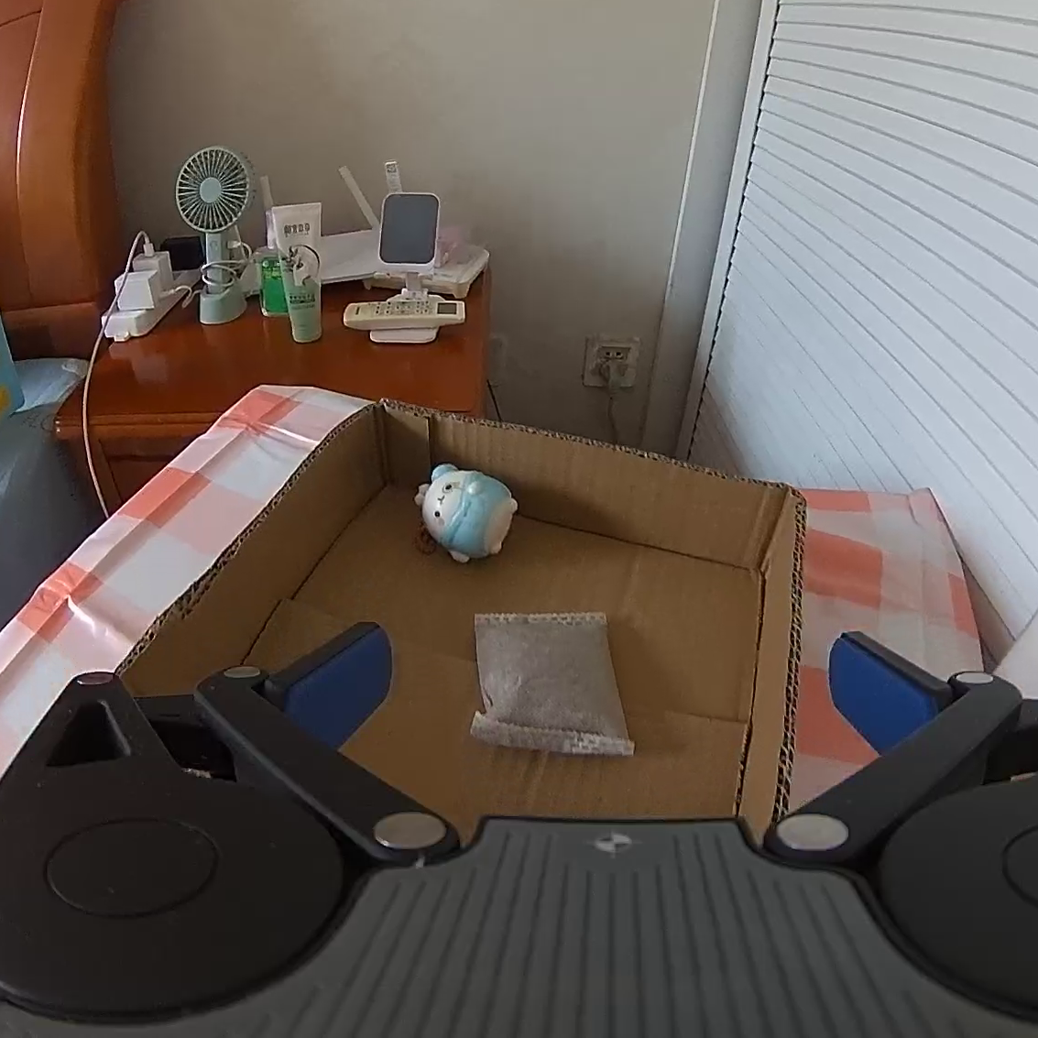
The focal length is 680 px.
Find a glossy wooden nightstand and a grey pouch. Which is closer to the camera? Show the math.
Glossy wooden nightstand: pixel (165, 387), depth ~ 60.7 cm
Grey pouch: pixel (546, 676), depth ~ 29.7 cm
Depths: 29.7 < 60.7
Closer: grey pouch
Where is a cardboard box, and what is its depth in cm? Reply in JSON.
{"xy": [689, 560], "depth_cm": 39.8}
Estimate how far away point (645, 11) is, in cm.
76.2
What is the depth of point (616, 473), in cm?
38.0
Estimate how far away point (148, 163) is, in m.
0.747
